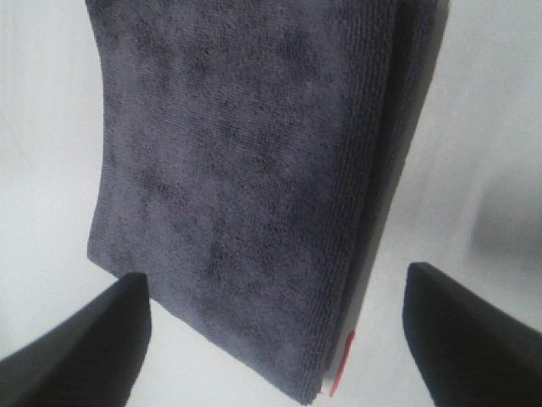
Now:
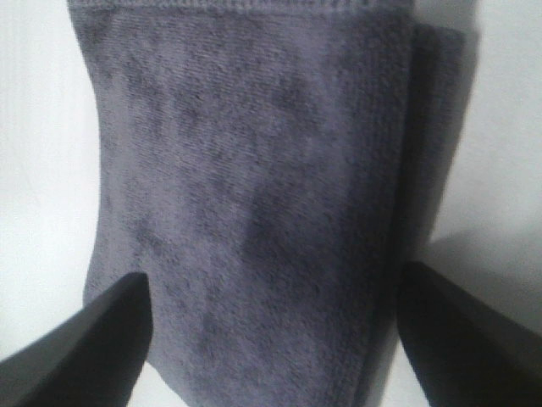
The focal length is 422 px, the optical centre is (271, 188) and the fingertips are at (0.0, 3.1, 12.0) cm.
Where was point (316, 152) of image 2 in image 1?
[314, 93]
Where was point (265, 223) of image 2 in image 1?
[268, 159]
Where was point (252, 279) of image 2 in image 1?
[255, 208]
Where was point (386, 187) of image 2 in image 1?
[373, 117]
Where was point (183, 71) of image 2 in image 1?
[193, 29]
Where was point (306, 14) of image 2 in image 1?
out of view
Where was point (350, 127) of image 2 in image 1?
[346, 68]
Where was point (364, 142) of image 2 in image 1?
[358, 80]
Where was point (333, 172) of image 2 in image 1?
[329, 109]
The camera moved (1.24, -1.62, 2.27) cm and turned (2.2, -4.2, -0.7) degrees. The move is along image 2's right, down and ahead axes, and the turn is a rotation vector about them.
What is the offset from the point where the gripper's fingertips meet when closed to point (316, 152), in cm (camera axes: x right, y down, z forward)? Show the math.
Same point in image 1: (314, 93)
Lens distortion: small
Corrected for the turn = (314, 93) rotated by (-2.2, 4.2, 0.7) degrees = (346, 110)
Disparity in y = 110 - 152 = -42 px
Pixels from centre = 110 - 188 = -78 px
Depth = (focal length × move down - pixels from centre × move ahead) / disparity = (422 × (-1.62) - (-78) × 2.27) / (-42) = (-683.64 - (-177.06)) / (-42) = -506.58 / (-42) = 12.1 cm
Right of the camera = (x - centre x) × depth / focal length = (316 - 271) × 12.1 / 422 = 1.3 cm
Down from the camera = (y - centre y) × depth / focal length = (152 - 188) × 12.1 / 422 = -1.0 cm
Offset = (right, down, depth) - fingertips = (1.3, -1.0, 12.1) - (0.0, 3.1, 12.0) = (1.3, -4.1, 0.1) cm
Between the fingers? no
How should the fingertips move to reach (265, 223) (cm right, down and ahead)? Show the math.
Same point in image 1: (268, 159)
Lens distortion: small
Corrected for the turn = (268, 159) rotated by (-2.2, 4.2, 0.7) degrees = (299, 175)
Disparity in y = 175 - 223 = -48 px
Pixels from centre = 175 - 188 = -13 px
Depth = (focal length × move down - pixels from centre × move ahead) / disparity = (422 × (-1.62) - (-13) × 2.27) / (-48) = (-683.64 - (-29.51)) / (-48) = -654.13 / (-48) = 13.6 cm
Right of the camera = (x - centre x) × depth / focal length = (265 - 271) × 13.6 / 422 = -0.2 cm
Down from the camera = (y - centre y) × depth / focal length = (223 - 188) × 13.6 / 422 = 1.1 cm
Offset = (right, down, depth) - fingertips = (-0.2, 1.1, 13.6) - (0.0, 3.1, 12.0) = (-0.2, -2.0, 1.6) cm
Between the fingers? no
